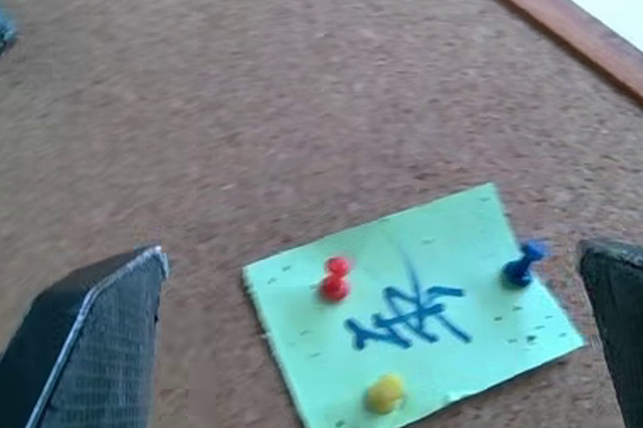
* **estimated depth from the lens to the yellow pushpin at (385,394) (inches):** 6.2
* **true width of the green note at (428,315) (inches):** 2.5
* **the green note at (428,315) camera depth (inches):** 6.8
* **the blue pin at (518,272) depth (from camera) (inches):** 7.0
